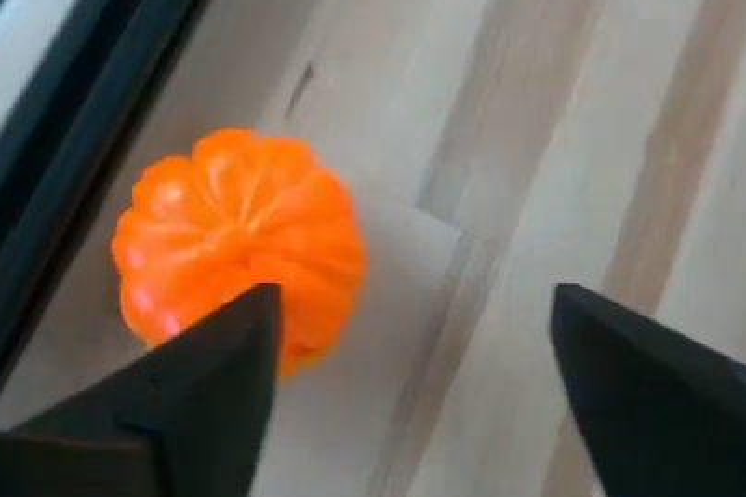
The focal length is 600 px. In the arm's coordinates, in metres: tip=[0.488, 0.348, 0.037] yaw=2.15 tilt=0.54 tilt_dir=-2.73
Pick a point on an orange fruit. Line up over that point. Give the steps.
Orange fruit: at (240, 250)
Going straight down, the gripper lands at: (401, 318)
Offset right in the image ≈ -0.034 m
Offset up in the image ≈ 0.012 m
Image right, in the arm's axes = (cos(yaw), sin(yaw)) = (cos(2.15), sin(2.15)) = (-0.547, 0.837)
Image up, in the arm's axes = (-sin(yaw), cos(yaw)) = (-0.837, -0.547)
Move = offset right × image right + offset up × image up = -0.034 × (-0.547, 0.837) + 0.012 × (-0.837, -0.547) = (0.009, -0.035) m
Goal = tip + move = (0.488, 0.348) + (0.009, -0.035) = (0.497, 0.313) m
Length of the move = √(0.009² + (-0.035)²) = 0.036 m
Already lined up (within 0.02 m)? 0.036 ≥ 0.02, so no
